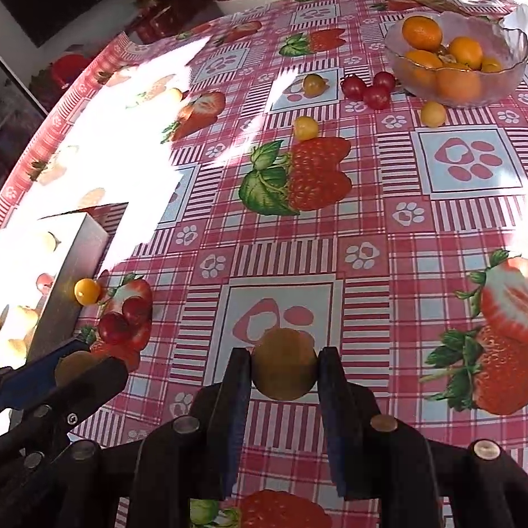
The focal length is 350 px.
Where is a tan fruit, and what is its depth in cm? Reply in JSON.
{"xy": [283, 353], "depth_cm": 11.5}
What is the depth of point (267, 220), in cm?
22.8
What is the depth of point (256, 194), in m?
0.244
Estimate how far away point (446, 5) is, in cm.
32.0
